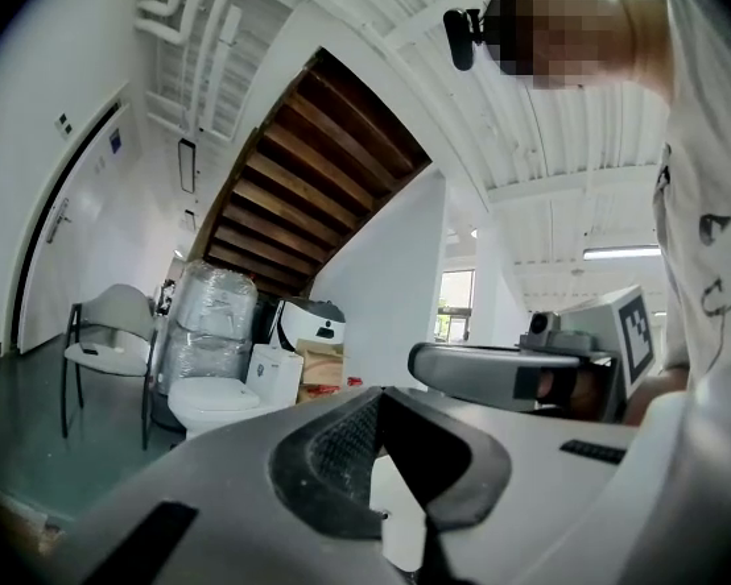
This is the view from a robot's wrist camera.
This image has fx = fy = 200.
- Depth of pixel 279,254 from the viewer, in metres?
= 2.10
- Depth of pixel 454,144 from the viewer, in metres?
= 1.19
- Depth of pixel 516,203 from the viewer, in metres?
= 1.54
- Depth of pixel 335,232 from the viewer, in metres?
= 2.08
